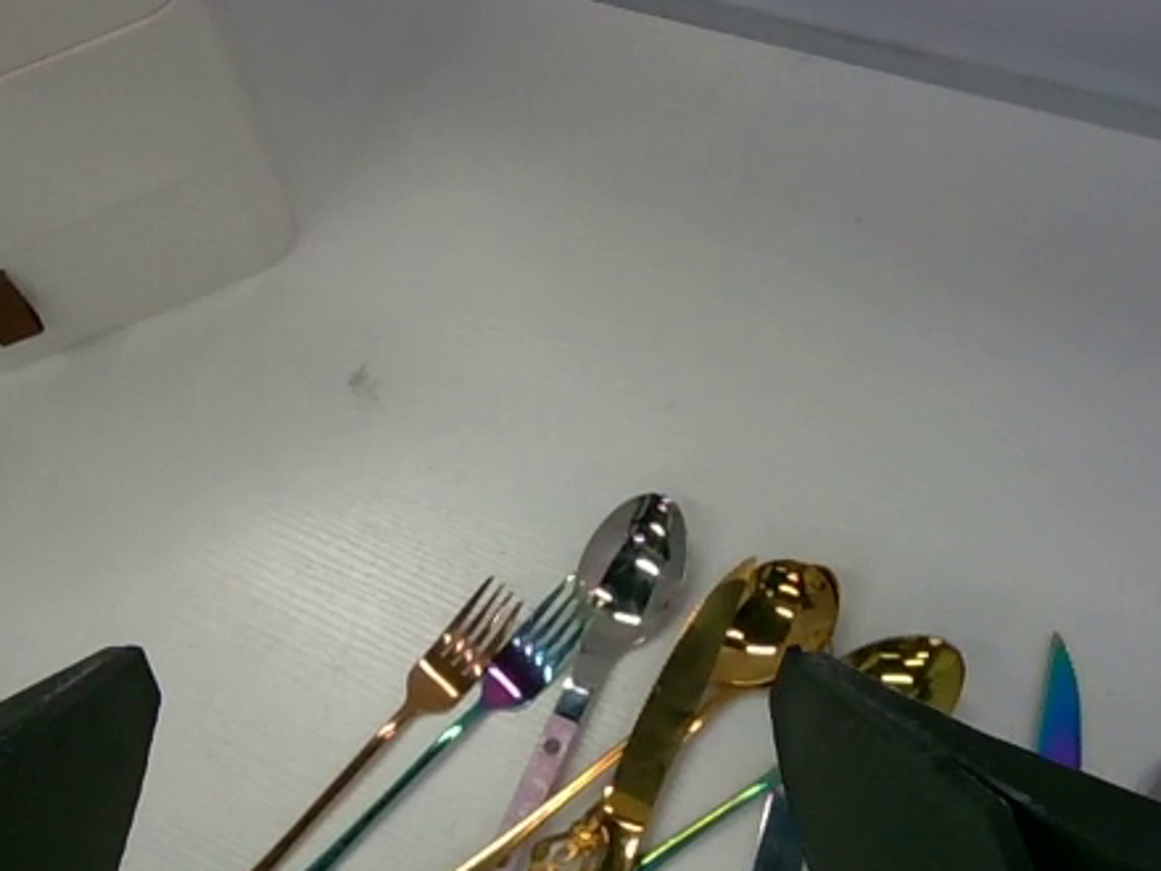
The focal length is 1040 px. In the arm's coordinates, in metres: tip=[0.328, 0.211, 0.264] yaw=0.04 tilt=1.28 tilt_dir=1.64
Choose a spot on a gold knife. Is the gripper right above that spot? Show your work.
Gold knife: pixel (634, 819)
Spot straight below the gripper: (549, 869)
Error right in the picture: about 0.032 m
Error up in the picture: about 0.017 m
Picture right, in the arm's axes = (cos(yaw), sin(yaw)) = (cos(0.04), sin(0.04)) = (0.999, 0.040)
Picture up, in the arm's axes = (-sin(yaw), cos(yaw)) = (-0.040, 0.999)
Move = error right * picture right + error up * picture up = 0.032 * (0.999, 0.040) + 0.017 * (-0.040, 0.999) = (0.031, 0.018) m
Target = tip + move = (0.328, 0.211) + (0.031, 0.018) = (0.359, 0.229) m
Length of the move = sqrt(0.031^2 + 0.018^2) = 0.036 m
Lined up (within 0.02 m)? 0.036 >= 0.02, so no
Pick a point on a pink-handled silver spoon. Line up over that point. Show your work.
Pink-handled silver spoon: pixel (618, 587)
Spot straight below the gripper: (549, 869)
Error right in the picture: about 0.031 m
Error up in the picture: about 0.103 m
Picture right, in the arm's axes = (cos(yaw), sin(yaw)) = (cos(0.04), sin(0.04)) = (0.999, 0.040)
Picture up, in the arm's axes = (-sin(yaw), cos(yaw)) = (-0.040, 0.999)
Move = error right * picture right + error up * picture up = 0.031 * (0.999, 0.040) + 0.103 * (-0.040, 0.999) = (0.027, 0.104) m
Target = tip + move = (0.328, 0.211) + (0.027, 0.104) = (0.355, 0.315) m
Length of the move = sqrt(0.027^2 + 0.104^2) = 0.107 m
Lined up to begin with (within 0.02 m)? 0.107 >= 0.02, so no
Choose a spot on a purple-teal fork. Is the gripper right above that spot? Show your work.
Purple-teal fork: pixel (531, 655)
Spot straight below the gripper: (549, 869)
Error right in the picture: about -0.005 m
Error up in the picture: about 0.082 m
Picture right, in the arm's axes = (cos(yaw), sin(yaw)) = (cos(0.04), sin(0.04)) = (0.999, 0.040)
Picture up, in the arm's axes = (-sin(yaw), cos(yaw)) = (-0.040, 0.999)
Move = error right * picture right + error up * picture up = -0.005 * (0.999, 0.040) + 0.082 * (-0.040, 0.999) = (-0.008, 0.082) m
Target = tip + move = (0.328, 0.211) + (-0.008, 0.082) = (0.320, 0.293) m
Length of the move = sqrt((-0.008)^2 + 0.082^2) = 0.082 m
Lined up (within 0.02 m)? 0.082 >= 0.02, so no
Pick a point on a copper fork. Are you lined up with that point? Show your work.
Copper fork: pixel (270, 859)
Spot straight below the gripper: (549, 869)
Error right in the picture: about -0.108 m
Error up in the picture: about 0.005 m
Picture right, in the arm's axes = (cos(yaw), sin(yaw)) = (cos(0.04), sin(0.04)) = (0.999, 0.040)
Picture up, in the arm's axes = (-sin(yaw), cos(yaw)) = (-0.040, 0.999)
Move = error right * picture right + error up * picture up = -0.108 * (0.999, 0.040) + 0.005 * (-0.040, 0.999) = (-0.108, 0.001) m
Target = tip + move = (0.328, 0.211) + (-0.108, 0.001) = (0.220, 0.212) m
Length of the move = sqrt((-0.108)^2 + 0.001^2) = 0.108 m
Lined up (within 0.02 m)? 0.108 >= 0.02, so no
